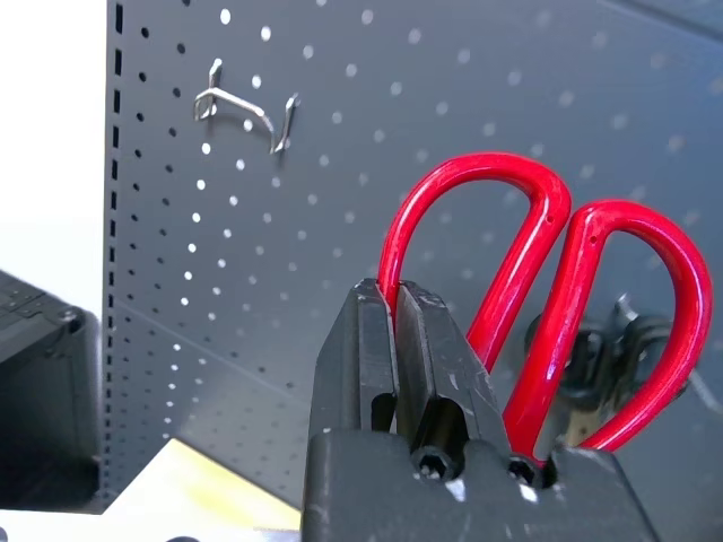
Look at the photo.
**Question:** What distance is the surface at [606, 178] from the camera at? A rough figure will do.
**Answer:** 20 cm.

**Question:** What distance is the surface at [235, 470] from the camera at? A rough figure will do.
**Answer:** 42 cm.

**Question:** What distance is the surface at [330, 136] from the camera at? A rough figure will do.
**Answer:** 24 cm.

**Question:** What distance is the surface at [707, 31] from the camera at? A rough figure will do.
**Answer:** 16 cm.

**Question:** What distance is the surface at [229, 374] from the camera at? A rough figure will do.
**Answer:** 36 cm.

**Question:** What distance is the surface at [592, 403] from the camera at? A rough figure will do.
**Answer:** 21 cm.

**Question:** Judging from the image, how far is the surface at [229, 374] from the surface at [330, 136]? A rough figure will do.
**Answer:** 21 cm.

